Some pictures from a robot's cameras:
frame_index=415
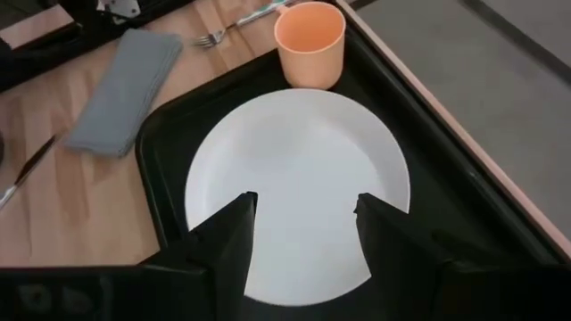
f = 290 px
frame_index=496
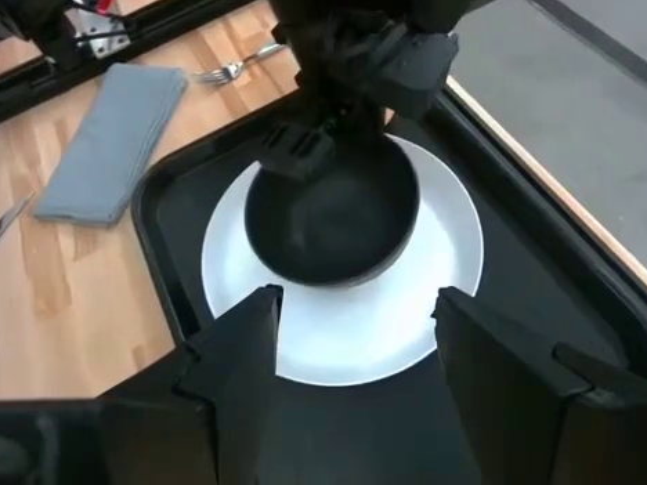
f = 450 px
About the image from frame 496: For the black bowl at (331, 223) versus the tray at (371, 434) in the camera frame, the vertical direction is up.
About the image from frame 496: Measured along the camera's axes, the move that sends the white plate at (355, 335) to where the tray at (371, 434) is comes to 10 mm to the right, 73 mm down and 37 mm back.
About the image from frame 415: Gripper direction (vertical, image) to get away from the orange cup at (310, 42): down.
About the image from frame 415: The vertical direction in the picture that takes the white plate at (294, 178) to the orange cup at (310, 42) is up.
